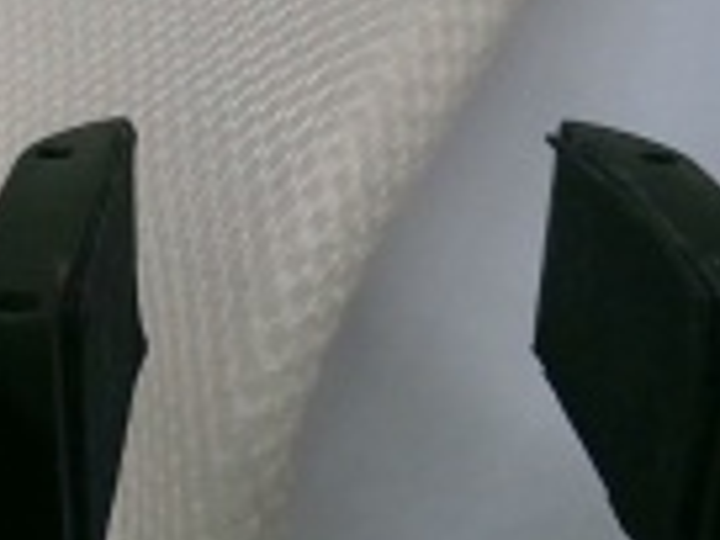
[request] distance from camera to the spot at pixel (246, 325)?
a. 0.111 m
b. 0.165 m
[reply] b
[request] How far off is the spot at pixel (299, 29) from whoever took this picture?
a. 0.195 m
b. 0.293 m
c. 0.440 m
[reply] a
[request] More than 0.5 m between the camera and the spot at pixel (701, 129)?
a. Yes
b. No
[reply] b
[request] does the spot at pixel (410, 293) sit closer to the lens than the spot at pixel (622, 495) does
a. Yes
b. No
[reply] b
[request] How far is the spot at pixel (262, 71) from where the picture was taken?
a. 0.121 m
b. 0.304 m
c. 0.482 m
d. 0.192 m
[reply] d
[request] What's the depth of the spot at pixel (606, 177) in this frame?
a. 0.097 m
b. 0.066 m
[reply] a
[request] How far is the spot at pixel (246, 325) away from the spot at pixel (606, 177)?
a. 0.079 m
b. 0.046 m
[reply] a
